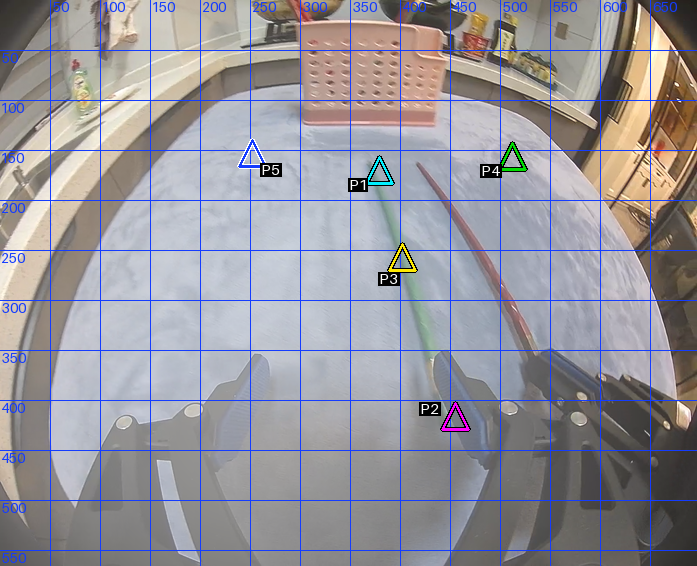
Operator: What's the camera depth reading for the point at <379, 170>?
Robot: 0.25 m
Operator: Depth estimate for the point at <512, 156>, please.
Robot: 0.29 m
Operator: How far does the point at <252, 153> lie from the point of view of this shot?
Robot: 0.27 m
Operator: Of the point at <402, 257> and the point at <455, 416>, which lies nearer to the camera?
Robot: the point at <455, 416>
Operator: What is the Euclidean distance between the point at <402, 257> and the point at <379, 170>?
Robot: 0.11 m
